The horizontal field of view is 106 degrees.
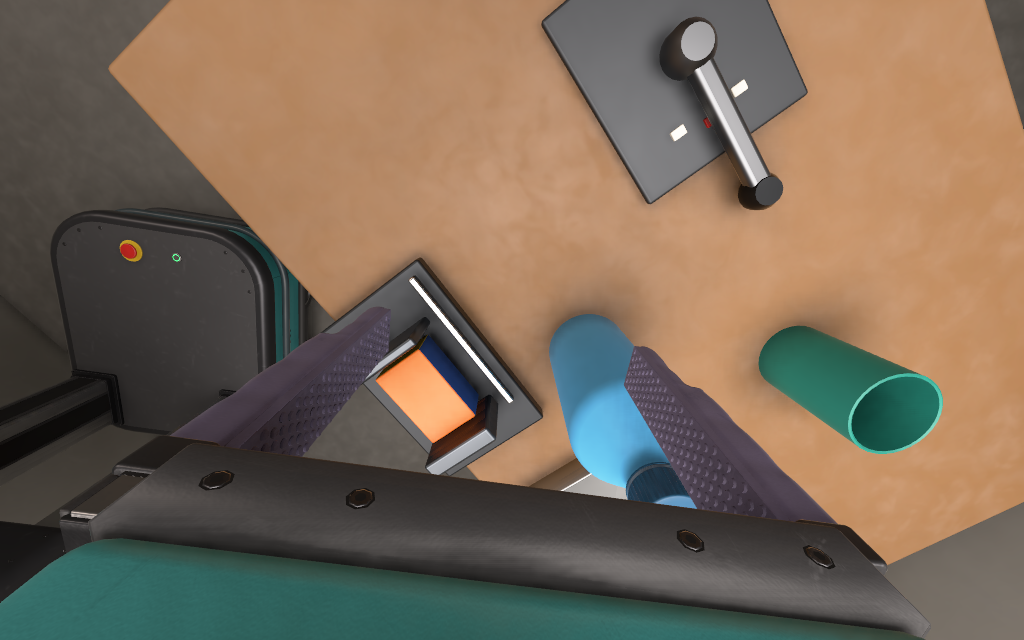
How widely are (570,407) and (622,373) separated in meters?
0.041

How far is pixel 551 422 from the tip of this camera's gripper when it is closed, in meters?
0.232

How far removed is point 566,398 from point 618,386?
48mm

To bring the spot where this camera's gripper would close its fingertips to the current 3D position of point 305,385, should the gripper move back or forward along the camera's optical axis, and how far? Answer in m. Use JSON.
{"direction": "back", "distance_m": 0.089}

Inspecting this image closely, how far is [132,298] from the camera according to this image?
0.896 m

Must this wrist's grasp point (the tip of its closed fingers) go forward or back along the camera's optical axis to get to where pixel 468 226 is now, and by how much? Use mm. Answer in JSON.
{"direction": "forward", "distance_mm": 146}

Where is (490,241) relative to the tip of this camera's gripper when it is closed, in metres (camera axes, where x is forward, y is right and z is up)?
(0.150, -0.019, 0.088)

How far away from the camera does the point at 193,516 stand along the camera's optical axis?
0.058 metres

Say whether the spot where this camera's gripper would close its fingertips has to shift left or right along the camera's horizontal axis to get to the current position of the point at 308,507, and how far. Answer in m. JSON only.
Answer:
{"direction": "left", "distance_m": 0.033}

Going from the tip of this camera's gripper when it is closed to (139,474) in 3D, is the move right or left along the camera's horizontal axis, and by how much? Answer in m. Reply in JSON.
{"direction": "left", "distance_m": 0.073}

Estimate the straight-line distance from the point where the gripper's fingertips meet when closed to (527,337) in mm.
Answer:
179

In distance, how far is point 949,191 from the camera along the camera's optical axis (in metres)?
0.346

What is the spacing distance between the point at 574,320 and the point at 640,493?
197mm

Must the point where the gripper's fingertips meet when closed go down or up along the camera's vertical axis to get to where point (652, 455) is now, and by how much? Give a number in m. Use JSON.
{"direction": "down", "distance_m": 0.057}

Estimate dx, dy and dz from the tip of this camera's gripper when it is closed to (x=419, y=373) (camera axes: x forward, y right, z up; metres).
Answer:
(0.126, -0.079, -0.031)

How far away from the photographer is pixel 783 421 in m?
0.415

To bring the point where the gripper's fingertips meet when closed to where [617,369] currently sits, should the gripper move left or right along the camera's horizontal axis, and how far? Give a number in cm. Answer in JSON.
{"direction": "right", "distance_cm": 6.9}

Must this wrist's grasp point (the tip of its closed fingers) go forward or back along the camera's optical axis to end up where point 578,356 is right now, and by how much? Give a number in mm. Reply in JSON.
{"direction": "forward", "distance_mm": 87}

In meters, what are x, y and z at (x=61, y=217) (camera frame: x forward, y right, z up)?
(1.103, -1.283, 0.292)

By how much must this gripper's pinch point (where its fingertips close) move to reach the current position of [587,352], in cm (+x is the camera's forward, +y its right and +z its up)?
(8.4, 5.7, -0.9)
